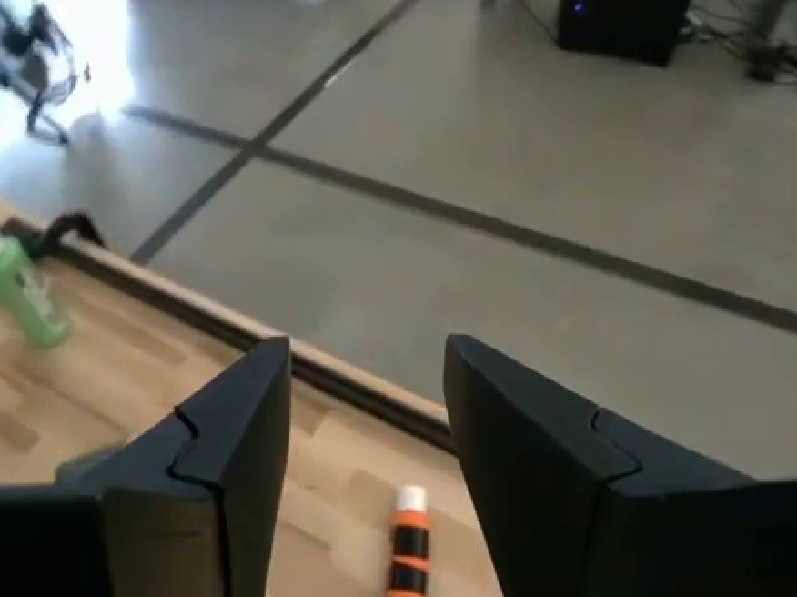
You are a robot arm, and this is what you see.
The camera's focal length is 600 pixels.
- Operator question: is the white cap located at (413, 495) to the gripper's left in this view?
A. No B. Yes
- A.
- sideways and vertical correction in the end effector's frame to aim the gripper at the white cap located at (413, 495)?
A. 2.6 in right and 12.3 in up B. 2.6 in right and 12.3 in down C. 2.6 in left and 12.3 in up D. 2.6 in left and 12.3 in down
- B.
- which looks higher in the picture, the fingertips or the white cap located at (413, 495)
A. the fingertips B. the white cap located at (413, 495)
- A.
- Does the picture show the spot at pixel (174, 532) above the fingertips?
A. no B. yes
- A.
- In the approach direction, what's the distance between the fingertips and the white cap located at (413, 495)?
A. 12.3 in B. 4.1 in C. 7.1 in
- A.
